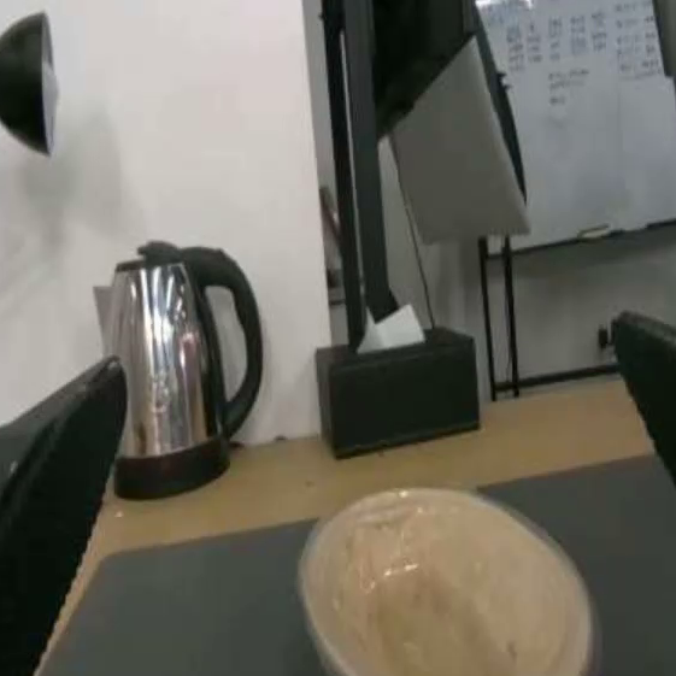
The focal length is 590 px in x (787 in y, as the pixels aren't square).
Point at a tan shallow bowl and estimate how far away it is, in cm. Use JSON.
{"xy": [447, 612], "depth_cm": 37.7}
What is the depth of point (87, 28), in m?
0.823
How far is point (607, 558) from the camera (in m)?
0.466
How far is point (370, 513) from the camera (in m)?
0.422
